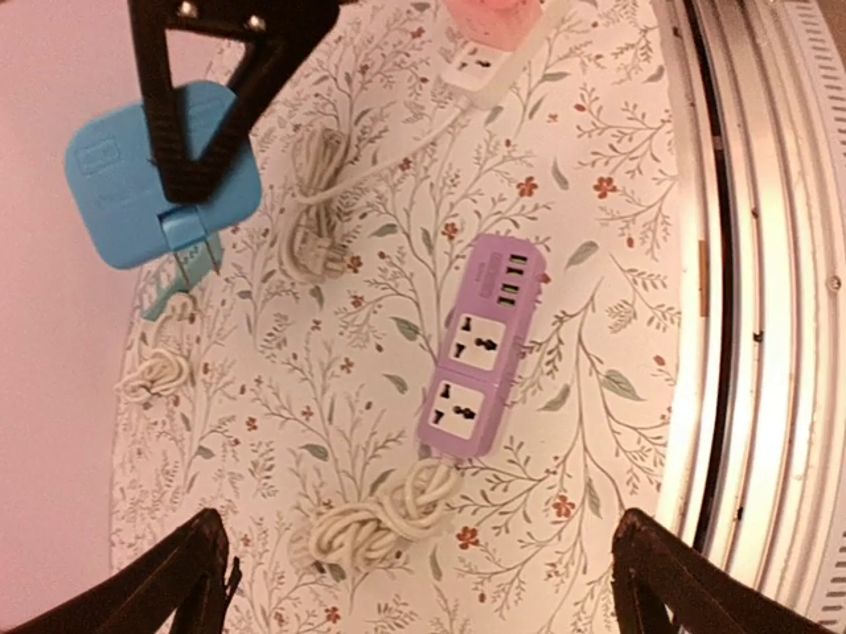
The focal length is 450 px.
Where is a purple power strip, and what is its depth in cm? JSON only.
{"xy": [500, 284], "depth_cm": 31.0}
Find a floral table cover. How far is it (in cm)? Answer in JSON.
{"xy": [295, 419], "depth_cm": 40.8}
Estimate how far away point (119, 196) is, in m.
0.122
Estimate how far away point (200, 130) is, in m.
0.123
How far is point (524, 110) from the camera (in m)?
0.363
